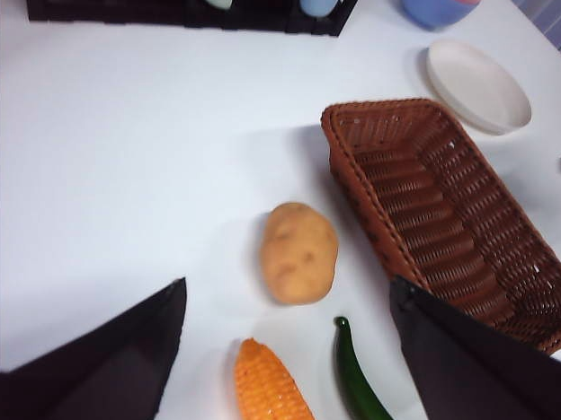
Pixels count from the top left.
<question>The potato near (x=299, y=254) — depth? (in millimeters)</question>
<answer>316 mm</answer>
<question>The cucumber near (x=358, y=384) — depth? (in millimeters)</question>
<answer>315 mm</answer>
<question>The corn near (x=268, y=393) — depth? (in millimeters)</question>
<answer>271 mm</answer>
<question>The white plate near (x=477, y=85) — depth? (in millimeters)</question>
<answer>684 mm</answer>
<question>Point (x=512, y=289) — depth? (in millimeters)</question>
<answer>425 mm</answer>
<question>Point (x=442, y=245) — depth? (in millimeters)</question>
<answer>438 mm</answer>
